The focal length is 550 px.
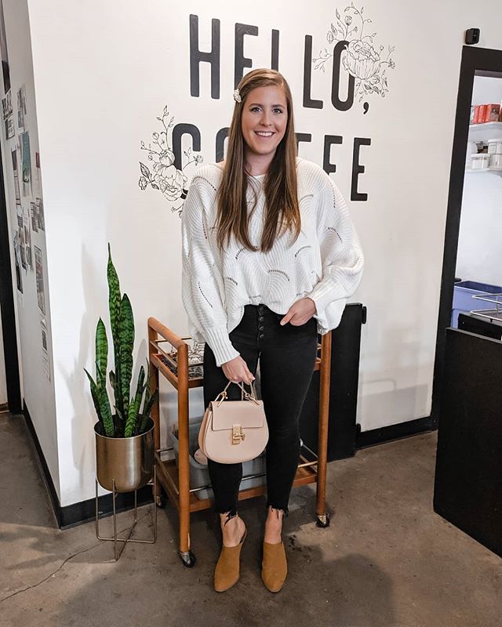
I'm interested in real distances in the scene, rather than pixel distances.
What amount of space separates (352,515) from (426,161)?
5.37ft

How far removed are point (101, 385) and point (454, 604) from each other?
1.32 metres

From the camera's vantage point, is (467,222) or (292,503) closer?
(292,503)

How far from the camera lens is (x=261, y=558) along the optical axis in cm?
189

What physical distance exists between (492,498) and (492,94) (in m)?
3.18

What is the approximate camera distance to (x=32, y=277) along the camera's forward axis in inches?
88.6

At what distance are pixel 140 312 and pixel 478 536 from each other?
1498mm

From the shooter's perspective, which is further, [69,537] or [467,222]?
[467,222]

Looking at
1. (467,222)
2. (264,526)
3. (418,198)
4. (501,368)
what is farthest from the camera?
(467,222)

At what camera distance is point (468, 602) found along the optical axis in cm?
172

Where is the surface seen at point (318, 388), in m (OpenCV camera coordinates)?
(0.31, 0.34, 2.50)

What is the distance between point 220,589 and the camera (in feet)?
5.67

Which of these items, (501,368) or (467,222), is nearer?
(501,368)

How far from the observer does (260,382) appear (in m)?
1.81

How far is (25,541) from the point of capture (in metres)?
1.98

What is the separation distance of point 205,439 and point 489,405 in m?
0.94

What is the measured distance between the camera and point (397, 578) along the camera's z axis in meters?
1.82

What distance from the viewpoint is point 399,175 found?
2.54m

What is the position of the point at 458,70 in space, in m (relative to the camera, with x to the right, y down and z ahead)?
(0.97, -1.14, 2.56)

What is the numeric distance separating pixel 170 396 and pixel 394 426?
1.24 meters

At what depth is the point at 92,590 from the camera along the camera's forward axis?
1.75 meters

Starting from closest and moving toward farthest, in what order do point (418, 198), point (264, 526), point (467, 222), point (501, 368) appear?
point (501, 368) → point (264, 526) → point (418, 198) → point (467, 222)

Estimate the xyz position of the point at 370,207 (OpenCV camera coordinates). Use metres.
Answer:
(0.55, -0.49, 2.50)
